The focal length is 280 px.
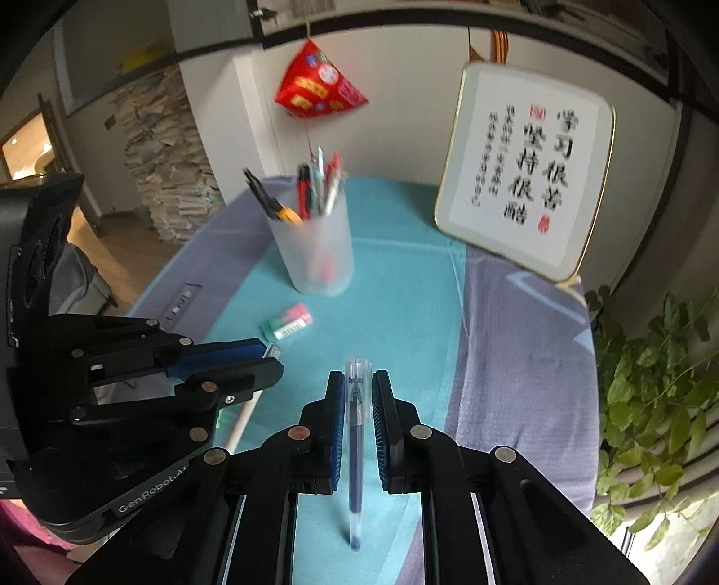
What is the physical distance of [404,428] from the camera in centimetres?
8.2

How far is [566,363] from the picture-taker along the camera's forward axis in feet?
0.660

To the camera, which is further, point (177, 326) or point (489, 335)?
point (177, 326)

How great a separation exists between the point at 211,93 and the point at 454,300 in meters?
0.803

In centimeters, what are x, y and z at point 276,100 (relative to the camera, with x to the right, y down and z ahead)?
(-15.4, -39.1, 39.9)

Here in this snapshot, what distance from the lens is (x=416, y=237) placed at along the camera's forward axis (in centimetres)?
33.1

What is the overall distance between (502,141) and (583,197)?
111mm

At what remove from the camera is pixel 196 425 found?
8.5cm

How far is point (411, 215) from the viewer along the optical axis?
1.192 feet

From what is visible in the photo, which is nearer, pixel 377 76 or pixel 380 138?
pixel 377 76

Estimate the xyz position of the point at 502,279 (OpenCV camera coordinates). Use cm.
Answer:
(15.9, -3.1, 27.3)

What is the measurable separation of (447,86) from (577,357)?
0.548 meters

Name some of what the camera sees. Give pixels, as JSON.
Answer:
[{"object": "green plant", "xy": [652, 396]}, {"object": "clear blue pen", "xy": [355, 446]}]

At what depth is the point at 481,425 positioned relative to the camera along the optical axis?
0.184 metres

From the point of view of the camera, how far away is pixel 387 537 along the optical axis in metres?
0.140

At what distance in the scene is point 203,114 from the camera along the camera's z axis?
57.4 centimetres

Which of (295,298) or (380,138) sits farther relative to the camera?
(380,138)

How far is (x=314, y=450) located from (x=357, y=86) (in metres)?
0.672
